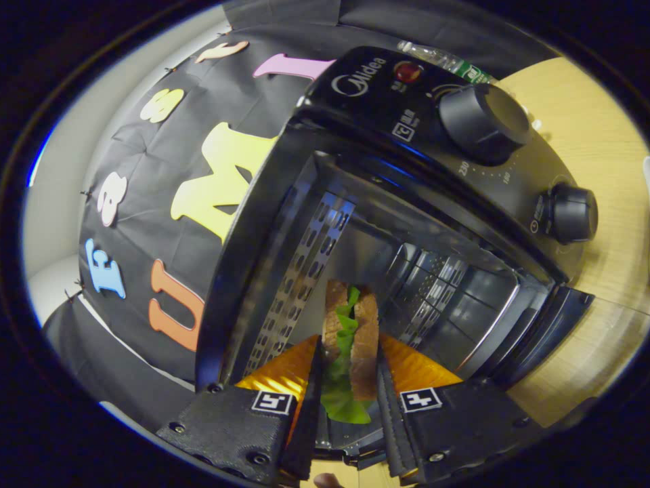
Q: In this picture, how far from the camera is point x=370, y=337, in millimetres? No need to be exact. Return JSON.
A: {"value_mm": 113}
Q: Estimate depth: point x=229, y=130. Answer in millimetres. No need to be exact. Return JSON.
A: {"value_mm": 535}
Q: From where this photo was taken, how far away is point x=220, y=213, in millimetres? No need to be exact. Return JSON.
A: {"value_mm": 537}
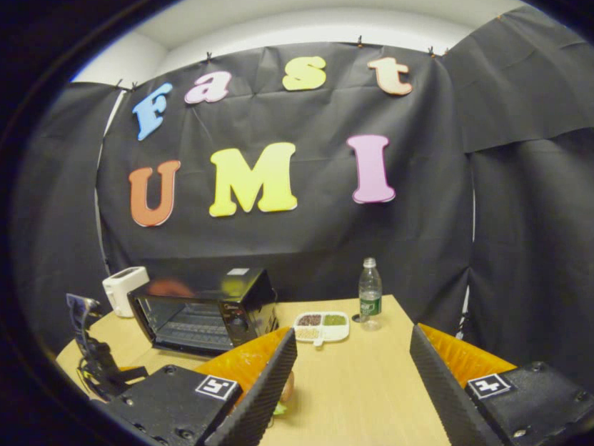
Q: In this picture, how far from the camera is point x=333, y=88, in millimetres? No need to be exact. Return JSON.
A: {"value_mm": 843}
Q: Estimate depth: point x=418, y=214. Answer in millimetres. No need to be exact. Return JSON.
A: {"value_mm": 816}
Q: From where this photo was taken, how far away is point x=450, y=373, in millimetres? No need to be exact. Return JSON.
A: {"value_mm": 62}
